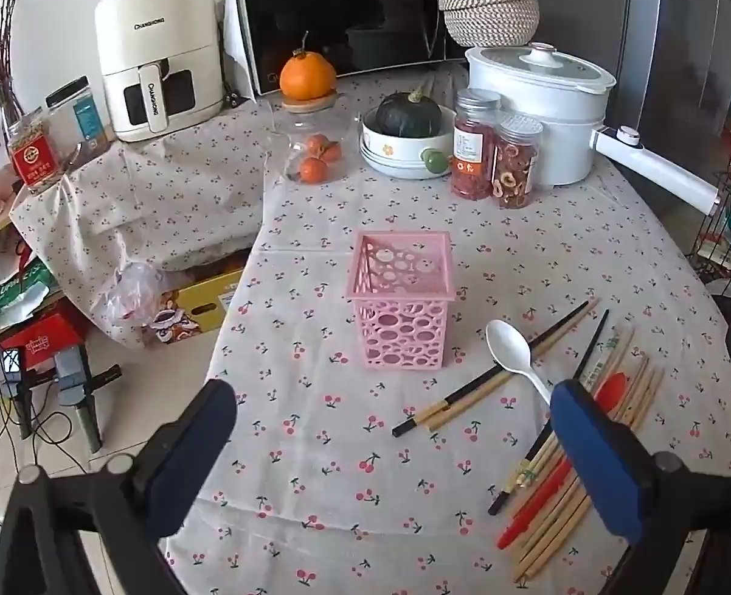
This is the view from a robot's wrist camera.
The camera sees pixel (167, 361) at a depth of 72 cm.
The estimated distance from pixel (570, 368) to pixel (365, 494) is 21 cm.
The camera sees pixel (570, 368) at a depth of 30 cm.
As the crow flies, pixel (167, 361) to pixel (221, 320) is 16 cm.
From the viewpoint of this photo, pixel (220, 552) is 22 cm away.
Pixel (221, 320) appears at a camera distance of 76 cm.
